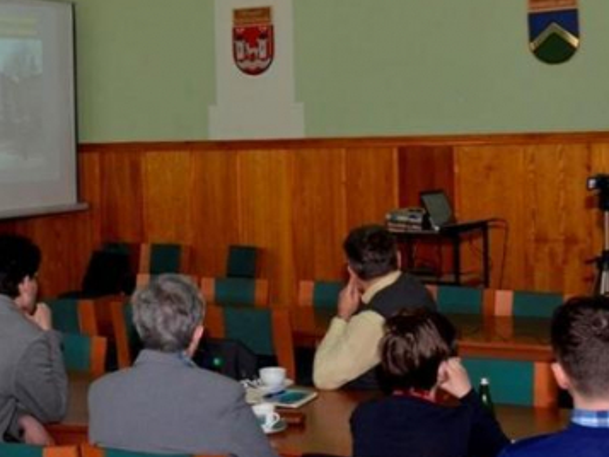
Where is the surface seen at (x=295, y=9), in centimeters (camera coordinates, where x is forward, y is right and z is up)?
(968, -6, 161)

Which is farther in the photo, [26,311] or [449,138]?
[449,138]

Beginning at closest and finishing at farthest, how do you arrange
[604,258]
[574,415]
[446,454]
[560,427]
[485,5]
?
[574,415] → [446,454] → [560,427] → [604,258] → [485,5]

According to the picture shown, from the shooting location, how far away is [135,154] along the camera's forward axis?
10.5 metres

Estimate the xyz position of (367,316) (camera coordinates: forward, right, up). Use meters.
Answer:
(4.78, 0.23, -0.32)

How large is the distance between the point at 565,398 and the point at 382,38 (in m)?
4.94

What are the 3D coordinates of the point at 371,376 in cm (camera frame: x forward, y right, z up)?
(481, 24, -54)

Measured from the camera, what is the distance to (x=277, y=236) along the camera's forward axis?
994cm

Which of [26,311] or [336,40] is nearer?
[26,311]

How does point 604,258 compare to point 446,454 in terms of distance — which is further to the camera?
point 604,258

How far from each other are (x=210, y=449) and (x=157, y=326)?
1.32 feet

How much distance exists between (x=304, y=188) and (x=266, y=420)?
5.70 meters

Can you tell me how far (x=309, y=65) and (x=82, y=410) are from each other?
5474mm

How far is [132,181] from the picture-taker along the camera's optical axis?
10.5 meters

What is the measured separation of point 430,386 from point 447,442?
215 millimetres

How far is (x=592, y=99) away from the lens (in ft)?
28.8

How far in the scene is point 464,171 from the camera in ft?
30.2

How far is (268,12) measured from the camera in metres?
9.79

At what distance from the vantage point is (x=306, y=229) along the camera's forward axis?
9.81m

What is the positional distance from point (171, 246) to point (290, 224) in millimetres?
964

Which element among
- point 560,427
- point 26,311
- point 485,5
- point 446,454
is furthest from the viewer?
point 485,5

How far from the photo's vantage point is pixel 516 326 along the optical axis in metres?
5.98

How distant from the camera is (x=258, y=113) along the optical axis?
32.5 ft
